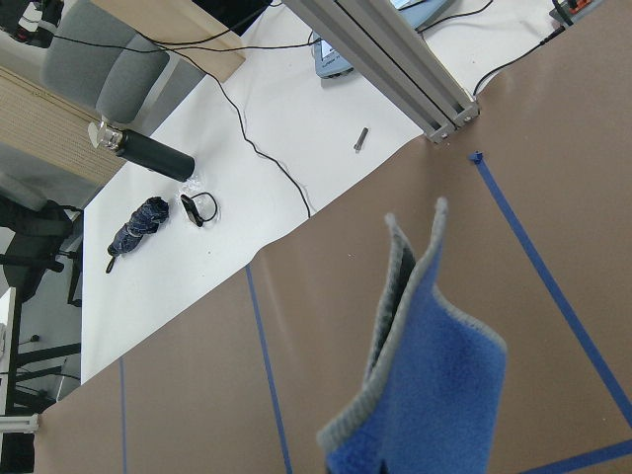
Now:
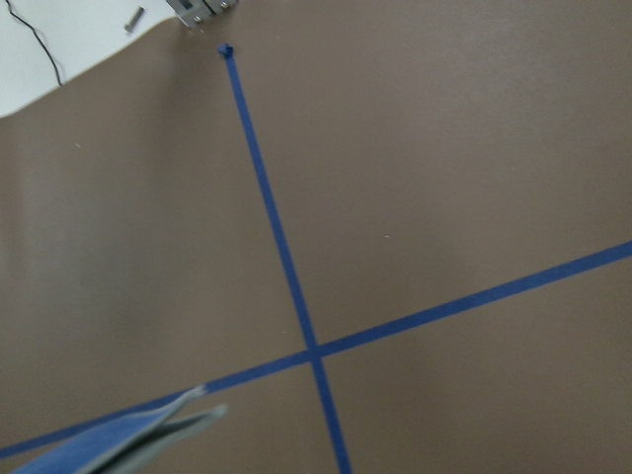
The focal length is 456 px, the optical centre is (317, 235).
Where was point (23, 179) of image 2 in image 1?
[305, 287]
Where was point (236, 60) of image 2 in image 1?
[487, 164]
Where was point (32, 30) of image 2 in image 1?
[275, 162]
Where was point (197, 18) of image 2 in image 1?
[444, 134]
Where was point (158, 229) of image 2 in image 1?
hidden
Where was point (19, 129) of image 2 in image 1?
[295, 247]
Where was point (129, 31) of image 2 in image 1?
[358, 149]
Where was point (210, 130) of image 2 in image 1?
[475, 229]
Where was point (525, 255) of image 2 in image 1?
out of view
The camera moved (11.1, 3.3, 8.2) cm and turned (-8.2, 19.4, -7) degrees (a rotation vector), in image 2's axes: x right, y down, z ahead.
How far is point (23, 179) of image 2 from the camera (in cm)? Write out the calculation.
In image 1: (305, 287)
Lens distortion: small
Corrected for the turn = (305, 287) rotated by (8.2, -19.4, 7) degrees = (141, 210)
Disparity in x = 141 - 23 = 118 px
Pixels from centre = 141 - 317 = -176 px
Depth = (focal length × move right - pixels from centre × move ahead) / disparity = (456 × 11.1 - (-176) × 8.2) / 118 = (5061.6 - (-1443.2)) / 118 = 6504.8 / 118 = 55.1 cm
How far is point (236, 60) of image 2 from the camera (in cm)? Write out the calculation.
In image 1: (487, 164)
Lens distortion: small
Corrected for the turn = (487, 164) rotated by (8.2, -19.4, 7) degrees = (339, 113)
Disparity in x = 339 - 236 = 103 px
Pixels from centre = 339 - 317 = 22 px
Depth = (focal length × move right - pixels from centre × move ahead) / disparity = (456 × 11.1 - 22 × 8.2) / 103 = (5061.6 - 180.4) / 103 = 4881.2 / 103 = 47.4 cm
